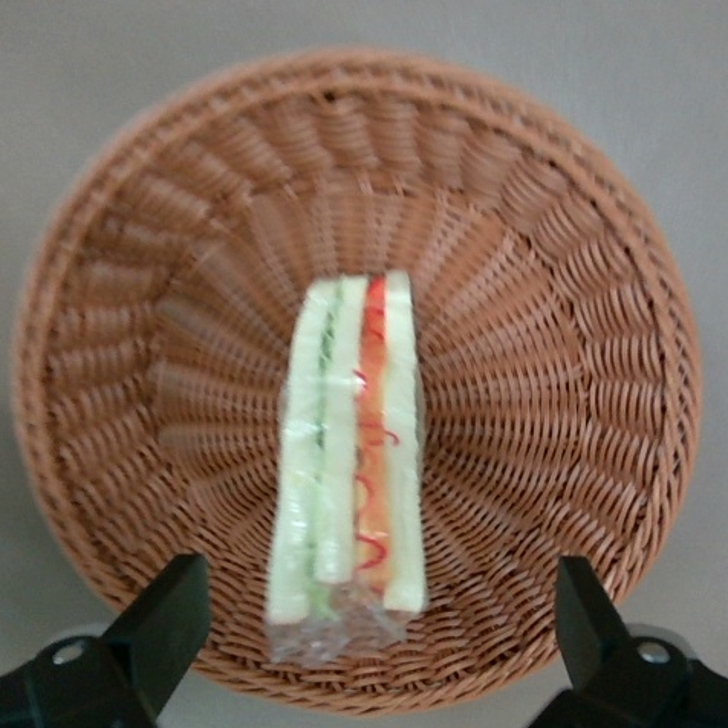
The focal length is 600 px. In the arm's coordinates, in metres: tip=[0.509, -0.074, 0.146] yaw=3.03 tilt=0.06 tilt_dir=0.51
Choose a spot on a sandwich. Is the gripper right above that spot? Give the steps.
Sandwich: pixel (352, 444)
Going straight down, the gripper lands at: (397, 514)
Error right in the picture ~ -0.016 m
Error up in the picture ~ 0.019 m
Picture right, in the arm's axes = (cos(yaw), sin(yaw)) = (cos(3.03), sin(3.03)) = (-0.994, 0.111)
Picture up, in the arm's axes = (-sin(yaw), cos(yaw)) = (-0.111, -0.994)
Move = error right * picture right + error up * picture up = -0.016 * (-0.994, 0.111) + 0.019 * (-0.111, -0.994) = (0.014, -0.021) m
New position = tip + move = (0.509, -0.074) + (0.014, -0.021) = (0.523, -0.095) m
Length of the move = sqrt(0.014**2 + (-0.021)**2) = 0.025 m
Lined up (within 0.02 m)? 0.025 >= 0.02, so no
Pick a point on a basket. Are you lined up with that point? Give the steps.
Basket: pixel (581, 383)
Going straight down, the gripper lands at: (397, 514)
Error right in the picture ~ 0.080 m
Error up in the picture ~ 0.021 m
Picture right, in the arm's axes = (cos(yaw), sin(yaw)) = (cos(3.03), sin(3.03)) = (-0.994, 0.111)
Picture up, in the arm's axes = (-sin(yaw), cos(yaw)) = (-0.111, -0.994)
Move = error right * picture right + error up * picture up = 0.080 * (-0.994, 0.111) + 0.021 * (-0.111, -0.994) = (-0.082, -0.012) m
New position = tip + move = (0.509, -0.074) + (-0.082, -0.012) = (0.427, -0.086) m
Length of the move = sqrt((-0.082)**2 + (-0.012)**2) = 0.083 m
Lined up (within 0.02 m)? 0.083 >= 0.02, so no
